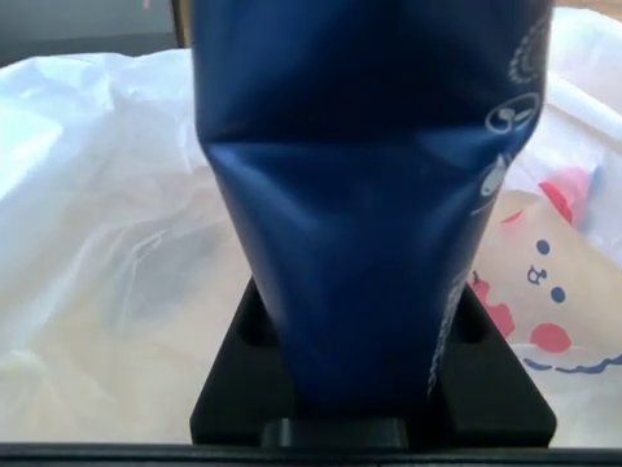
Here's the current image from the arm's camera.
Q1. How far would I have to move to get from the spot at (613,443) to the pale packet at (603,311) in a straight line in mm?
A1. I get 58 mm.

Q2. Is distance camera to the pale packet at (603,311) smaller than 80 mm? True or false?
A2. False

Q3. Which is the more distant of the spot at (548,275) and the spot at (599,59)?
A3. The spot at (548,275), I'd say.

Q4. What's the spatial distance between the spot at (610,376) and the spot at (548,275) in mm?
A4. roughly 51 mm

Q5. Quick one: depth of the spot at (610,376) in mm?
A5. Approximately 182 mm.

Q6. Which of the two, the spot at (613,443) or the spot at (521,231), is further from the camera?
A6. Farther: the spot at (521,231)

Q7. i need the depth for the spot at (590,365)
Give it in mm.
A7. Around 188 mm.

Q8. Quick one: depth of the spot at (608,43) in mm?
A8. Looks like 165 mm.

